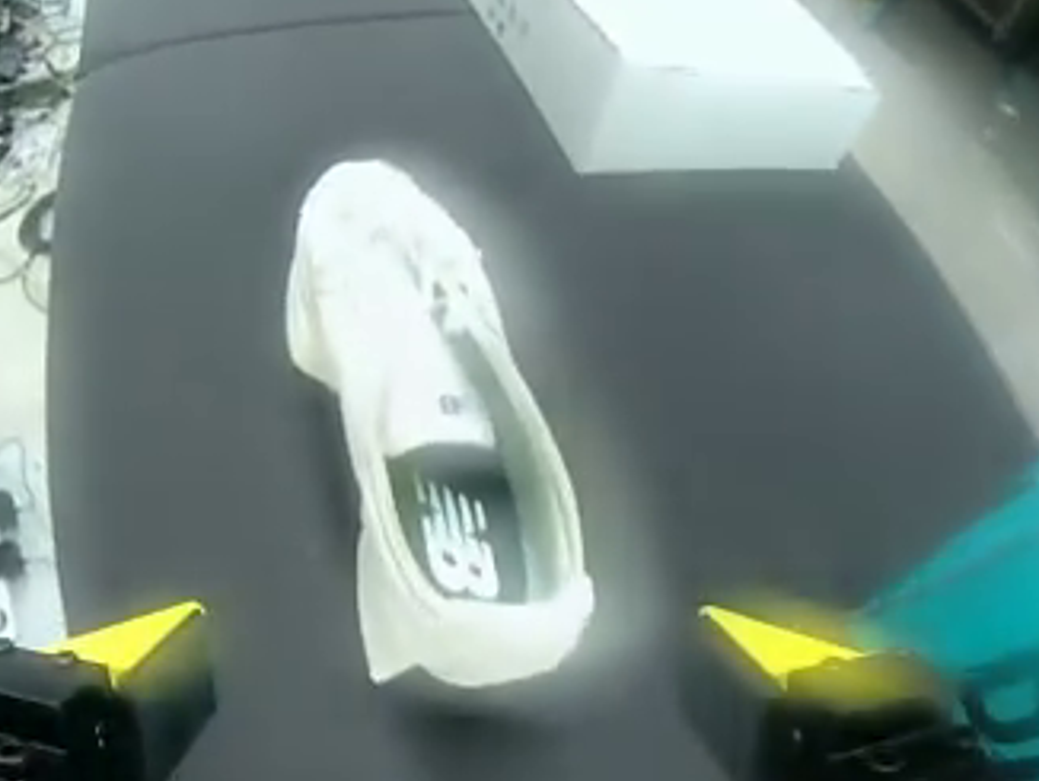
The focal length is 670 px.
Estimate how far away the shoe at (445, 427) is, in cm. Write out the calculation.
True size ~ 7.6 cm
Opposite edges: (349, 452), (538, 405)
Size in pixels = sqrt((538 - 349)**2 + (452 - 405)**2) = 195 px
Depth = focal length * true size / size in pixels = 670 * 7.6 / 195 = 26.1 cm
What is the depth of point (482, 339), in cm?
27.5
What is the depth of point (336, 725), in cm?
26.8
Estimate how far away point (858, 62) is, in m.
2.420
